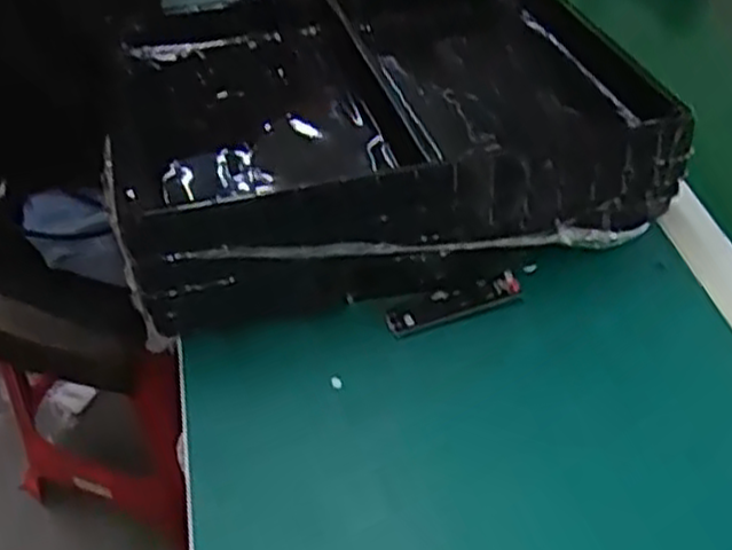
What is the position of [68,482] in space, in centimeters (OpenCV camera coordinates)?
(-41.5, 29.0, 122.0)

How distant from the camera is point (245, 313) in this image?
55.7 centimetres

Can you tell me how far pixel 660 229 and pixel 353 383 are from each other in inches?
9.75

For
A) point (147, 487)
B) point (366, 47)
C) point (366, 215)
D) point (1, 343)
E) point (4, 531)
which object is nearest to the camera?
point (366, 215)

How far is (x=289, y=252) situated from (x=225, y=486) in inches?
5.59

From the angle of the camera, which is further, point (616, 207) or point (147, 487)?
point (147, 487)

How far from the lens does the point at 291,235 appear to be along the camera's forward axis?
52.6 centimetres

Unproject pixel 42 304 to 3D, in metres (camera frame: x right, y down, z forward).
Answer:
(-0.378, 0.034, 1.024)

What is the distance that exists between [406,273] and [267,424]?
0.134m

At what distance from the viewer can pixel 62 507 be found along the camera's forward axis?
1.266 m

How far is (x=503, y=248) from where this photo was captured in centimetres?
56.8

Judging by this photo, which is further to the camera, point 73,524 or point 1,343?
point 73,524

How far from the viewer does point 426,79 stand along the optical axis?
757mm

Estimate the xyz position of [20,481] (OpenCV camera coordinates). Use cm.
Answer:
(-52.5, 31.4, 133.1)

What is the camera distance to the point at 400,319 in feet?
1.785

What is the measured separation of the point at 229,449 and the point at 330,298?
12.2cm

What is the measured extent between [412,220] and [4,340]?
74.3cm

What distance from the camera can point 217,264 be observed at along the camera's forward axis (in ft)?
1.691

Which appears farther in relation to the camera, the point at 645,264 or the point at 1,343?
the point at 1,343

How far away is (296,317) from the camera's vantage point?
568 mm

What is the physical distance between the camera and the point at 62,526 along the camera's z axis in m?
1.270

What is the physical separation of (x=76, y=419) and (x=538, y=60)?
1015 mm

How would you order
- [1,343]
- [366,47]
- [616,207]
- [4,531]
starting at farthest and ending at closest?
[4,531], [1,343], [366,47], [616,207]
